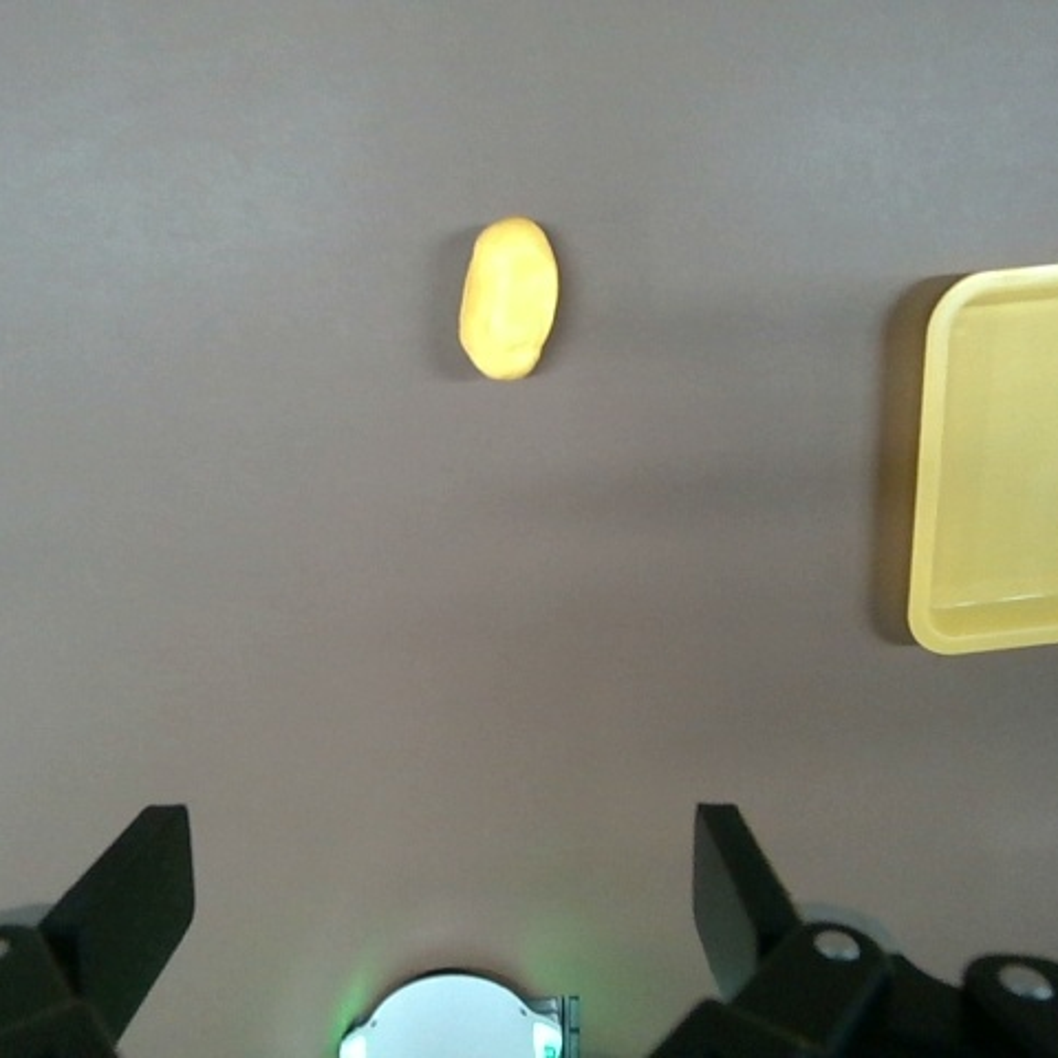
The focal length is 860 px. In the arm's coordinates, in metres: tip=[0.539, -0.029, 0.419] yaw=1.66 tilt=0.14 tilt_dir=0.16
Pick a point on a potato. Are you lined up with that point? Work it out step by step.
Potato: at (505, 298)
Going straight down, the gripper lands at: (475, 493)
Error right in the image: about 0.021 m
Error up in the image: about 0.121 m
Image right, in the arm's axes = (cos(yaw), sin(yaw)) = (cos(1.66), sin(1.66)) = (-0.089, 0.996)
Image up, in the arm's axes = (-sin(yaw), cos(yaw)) = (-0.996, -0.089)
Move = error right * image right + error up * image up = 0.021 * (-0.089, 0.996) + 0.121 * (-0.996, -0.089) = (-0.122, 0.010) m
New position = tip + move = (0.539, -0.029) + (-0.122, 0.010) = (0.417, -0.019) m
Length of the move = sqrt((-0.122)^2 + 0.010^2) = 0.122 m
Lined up (within 0.02 m)? 0.122 >= 0.02, so no
